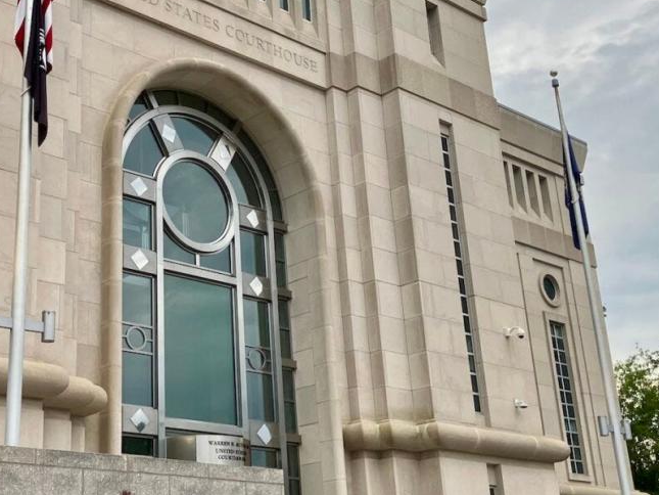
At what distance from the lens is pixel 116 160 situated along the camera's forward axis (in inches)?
836

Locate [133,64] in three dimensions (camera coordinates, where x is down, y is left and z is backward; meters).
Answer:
(-4.15, 4.45, -22.70)

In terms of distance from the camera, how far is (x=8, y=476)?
10.2 metres

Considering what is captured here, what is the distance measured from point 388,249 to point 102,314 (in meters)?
8.63

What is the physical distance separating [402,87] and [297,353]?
7772mm

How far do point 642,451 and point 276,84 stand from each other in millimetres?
31874

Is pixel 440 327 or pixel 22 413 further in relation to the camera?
pixel 440 327

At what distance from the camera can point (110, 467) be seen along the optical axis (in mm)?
11107

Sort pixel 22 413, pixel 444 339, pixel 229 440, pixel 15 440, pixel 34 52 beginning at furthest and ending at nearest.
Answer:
pixel 444 339
pixel 229 440
pixel 22 413
pixel 34 52
pixel 15 440

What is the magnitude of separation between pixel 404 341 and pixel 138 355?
711cm

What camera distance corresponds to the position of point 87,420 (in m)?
19.3

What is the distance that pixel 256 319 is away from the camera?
24.9 m

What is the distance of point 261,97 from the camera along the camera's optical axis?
991 inches

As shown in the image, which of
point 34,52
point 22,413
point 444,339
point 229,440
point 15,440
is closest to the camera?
point 15,440

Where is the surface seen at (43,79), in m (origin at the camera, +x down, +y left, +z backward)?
(-2.38, 4.03, -13.95)

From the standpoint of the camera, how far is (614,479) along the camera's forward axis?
36426 millimetres

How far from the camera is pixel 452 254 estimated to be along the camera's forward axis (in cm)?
2698

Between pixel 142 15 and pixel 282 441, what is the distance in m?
10.4

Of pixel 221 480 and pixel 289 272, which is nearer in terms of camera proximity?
pixel 221 480

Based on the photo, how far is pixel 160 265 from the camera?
22641 millimetres

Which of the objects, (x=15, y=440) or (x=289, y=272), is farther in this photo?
(x=289, y=272)

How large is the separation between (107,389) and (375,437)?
7.08m

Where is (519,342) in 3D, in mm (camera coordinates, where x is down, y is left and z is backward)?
(2508, -5001, -27762)
